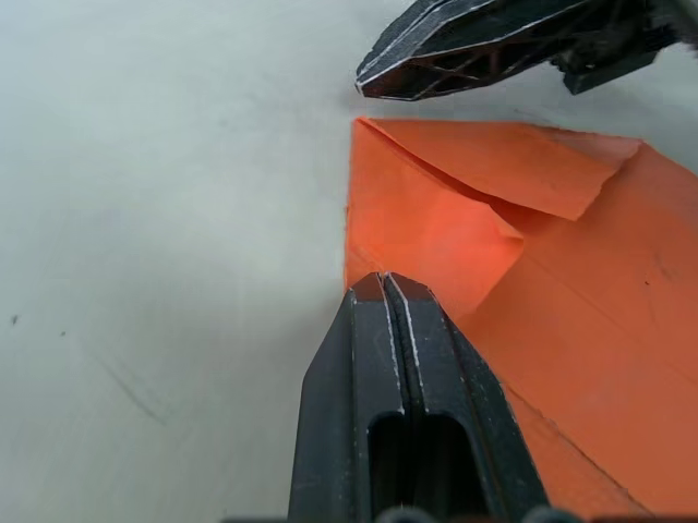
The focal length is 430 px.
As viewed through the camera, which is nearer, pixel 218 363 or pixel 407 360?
pixel 407 360

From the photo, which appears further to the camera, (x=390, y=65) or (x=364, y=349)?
(x=390, y=65)

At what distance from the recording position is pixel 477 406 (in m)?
0.061

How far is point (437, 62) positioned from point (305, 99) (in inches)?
1.87

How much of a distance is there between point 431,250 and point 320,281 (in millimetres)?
29

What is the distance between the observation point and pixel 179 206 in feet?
0.378

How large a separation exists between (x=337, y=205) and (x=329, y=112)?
0.038 m

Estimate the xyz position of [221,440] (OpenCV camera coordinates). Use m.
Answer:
(-0.025, 0.035, 0.084)

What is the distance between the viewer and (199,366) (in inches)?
3.61

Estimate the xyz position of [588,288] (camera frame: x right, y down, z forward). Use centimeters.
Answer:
(6.4, 0.7, 11.3)

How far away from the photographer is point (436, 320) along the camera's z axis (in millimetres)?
71

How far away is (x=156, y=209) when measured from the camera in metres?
0.114

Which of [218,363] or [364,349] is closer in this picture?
[364,349]

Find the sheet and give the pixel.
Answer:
[566, 326]

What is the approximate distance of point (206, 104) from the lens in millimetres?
138

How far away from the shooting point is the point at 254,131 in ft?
0.440

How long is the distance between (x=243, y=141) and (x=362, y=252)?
5.5 centimetres

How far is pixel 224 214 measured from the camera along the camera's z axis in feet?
0.380
